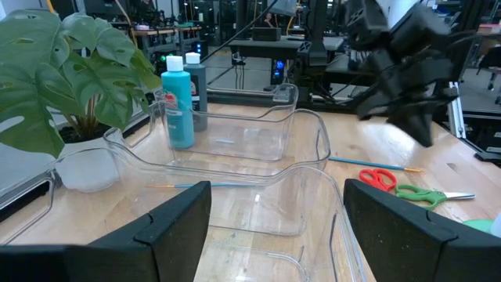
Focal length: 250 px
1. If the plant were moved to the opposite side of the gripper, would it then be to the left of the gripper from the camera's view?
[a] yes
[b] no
b
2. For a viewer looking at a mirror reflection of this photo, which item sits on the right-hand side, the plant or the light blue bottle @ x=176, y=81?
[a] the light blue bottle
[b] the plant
b
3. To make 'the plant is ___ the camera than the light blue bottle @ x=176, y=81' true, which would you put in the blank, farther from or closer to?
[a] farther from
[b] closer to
b
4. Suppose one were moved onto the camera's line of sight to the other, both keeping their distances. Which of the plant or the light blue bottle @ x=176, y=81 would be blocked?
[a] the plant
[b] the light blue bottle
b
